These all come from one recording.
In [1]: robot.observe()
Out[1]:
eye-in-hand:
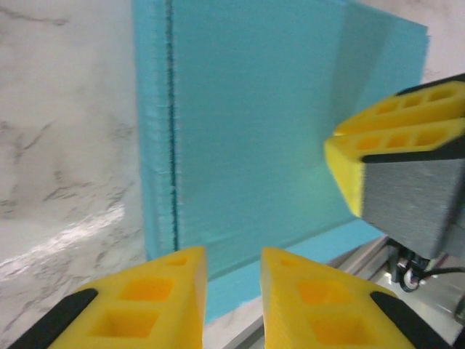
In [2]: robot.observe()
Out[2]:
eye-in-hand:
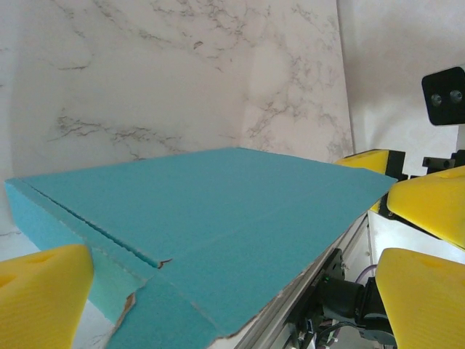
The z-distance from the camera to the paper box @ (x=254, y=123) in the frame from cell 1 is 138 mm.
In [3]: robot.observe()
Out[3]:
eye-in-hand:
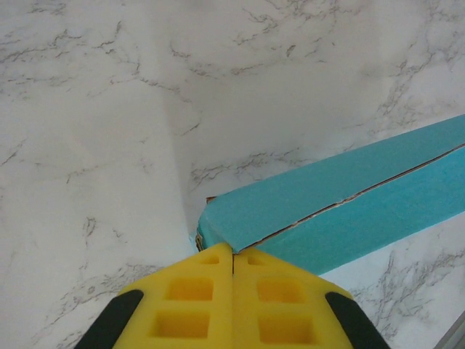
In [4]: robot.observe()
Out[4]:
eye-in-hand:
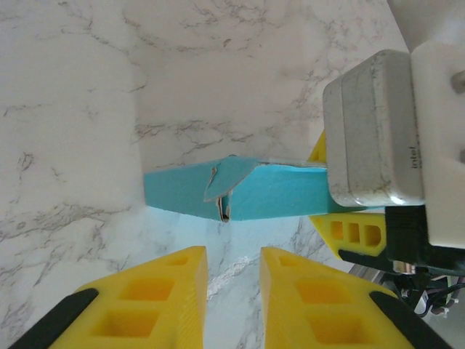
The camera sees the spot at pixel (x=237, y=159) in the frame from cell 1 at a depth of 135 mm.
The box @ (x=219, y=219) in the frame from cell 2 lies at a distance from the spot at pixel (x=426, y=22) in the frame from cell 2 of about 621 mm.
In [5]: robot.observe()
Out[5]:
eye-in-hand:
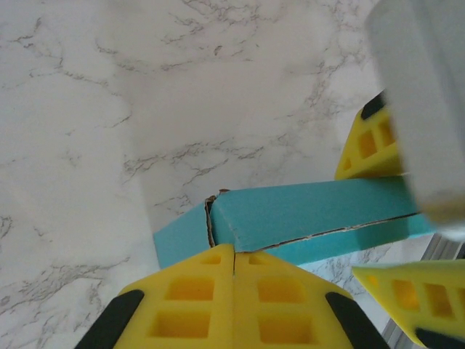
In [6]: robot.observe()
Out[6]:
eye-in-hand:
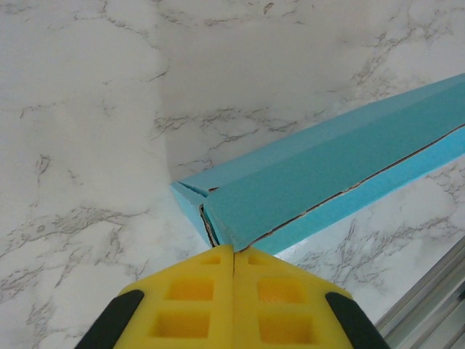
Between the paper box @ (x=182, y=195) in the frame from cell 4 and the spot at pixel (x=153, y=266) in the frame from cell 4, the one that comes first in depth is the spot at pixel (x=153, y=266) in the frame from cell 4.
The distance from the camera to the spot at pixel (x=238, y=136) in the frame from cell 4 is 299 mm.
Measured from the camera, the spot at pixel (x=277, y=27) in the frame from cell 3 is 261 mm away.
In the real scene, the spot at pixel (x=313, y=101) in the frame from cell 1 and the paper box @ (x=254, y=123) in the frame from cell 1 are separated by 41 mm, point to point.
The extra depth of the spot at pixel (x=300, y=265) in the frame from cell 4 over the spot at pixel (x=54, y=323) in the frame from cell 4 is 24 mm.
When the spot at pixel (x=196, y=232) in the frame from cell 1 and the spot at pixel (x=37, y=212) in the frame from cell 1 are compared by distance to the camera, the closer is the spot at pixel (x=37, y=212) in the frame from cell 1.
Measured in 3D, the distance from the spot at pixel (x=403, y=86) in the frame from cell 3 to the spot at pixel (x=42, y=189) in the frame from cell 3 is 342 mm.
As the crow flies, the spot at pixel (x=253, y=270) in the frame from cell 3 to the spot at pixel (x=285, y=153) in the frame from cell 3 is 185 mm.
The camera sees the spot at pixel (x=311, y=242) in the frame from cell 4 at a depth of 327 mm.
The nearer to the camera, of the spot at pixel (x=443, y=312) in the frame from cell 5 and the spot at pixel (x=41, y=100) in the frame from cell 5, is the spot at pixel (x=443, y=312) in the frame from cell 5.
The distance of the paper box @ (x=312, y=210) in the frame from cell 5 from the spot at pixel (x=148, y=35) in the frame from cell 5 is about 229 mm.
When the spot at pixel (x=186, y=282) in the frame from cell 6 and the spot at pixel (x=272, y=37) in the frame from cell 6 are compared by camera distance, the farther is the spot at pixel (x=272, y=37) in the frame from cell 6.
